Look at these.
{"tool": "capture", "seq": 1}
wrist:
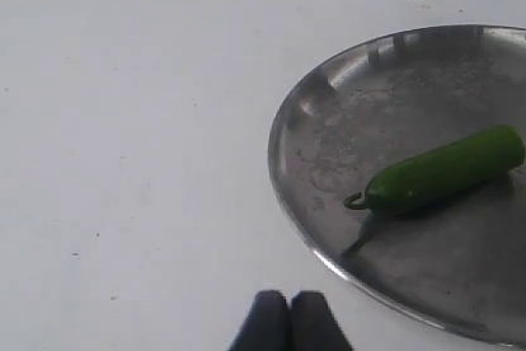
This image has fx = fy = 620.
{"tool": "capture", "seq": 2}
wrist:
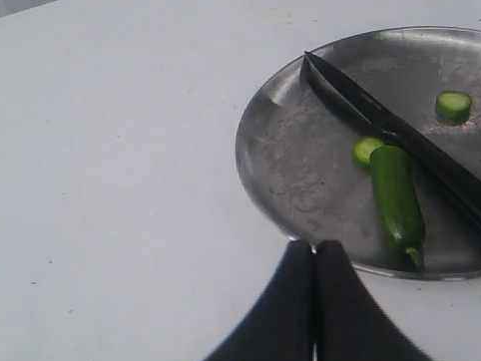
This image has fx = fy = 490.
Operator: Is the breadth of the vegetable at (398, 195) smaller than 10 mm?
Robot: No
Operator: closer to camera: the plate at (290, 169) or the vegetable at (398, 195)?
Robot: The vegetable
